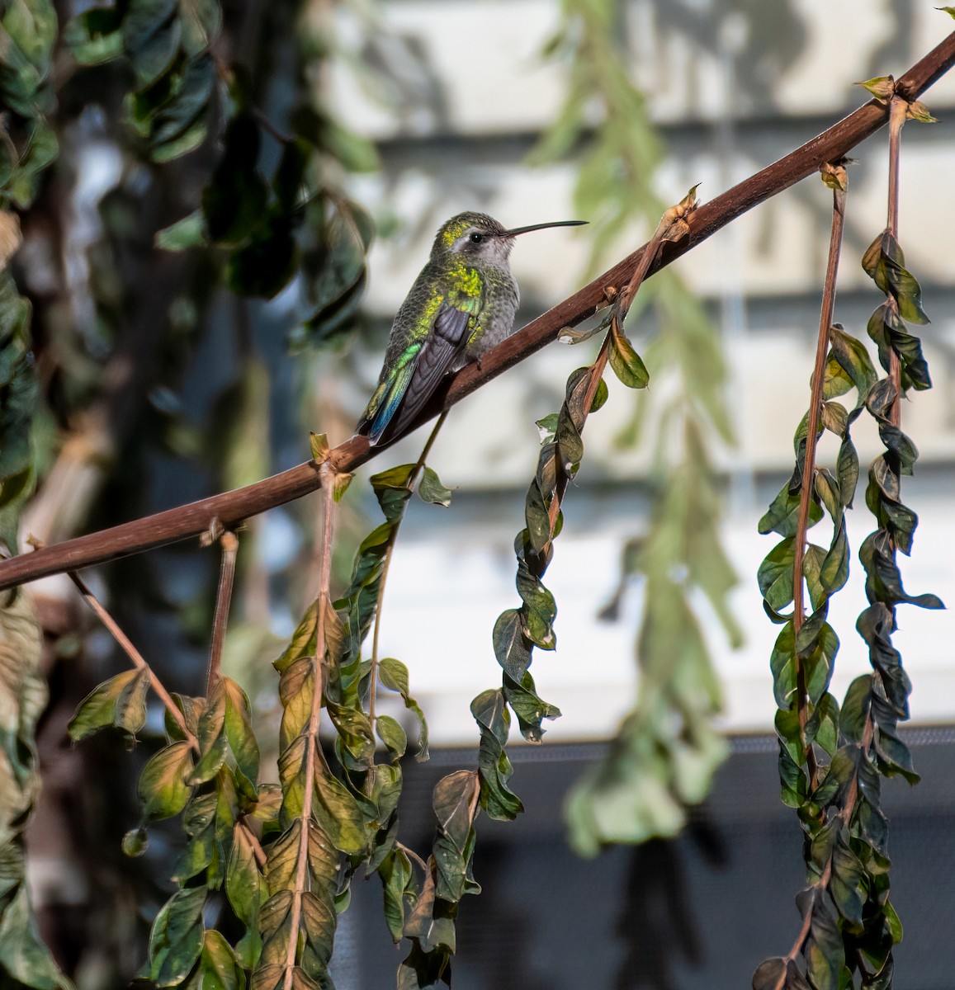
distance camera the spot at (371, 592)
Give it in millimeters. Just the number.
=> 359
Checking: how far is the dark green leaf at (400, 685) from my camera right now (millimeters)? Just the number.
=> 352
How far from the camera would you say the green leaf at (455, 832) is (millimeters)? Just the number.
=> 327
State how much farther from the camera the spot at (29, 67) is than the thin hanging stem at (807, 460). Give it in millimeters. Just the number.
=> 58
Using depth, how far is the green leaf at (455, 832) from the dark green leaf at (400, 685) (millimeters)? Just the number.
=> 39
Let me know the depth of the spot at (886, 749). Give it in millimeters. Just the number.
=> 307
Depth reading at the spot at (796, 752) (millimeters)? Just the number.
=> 323
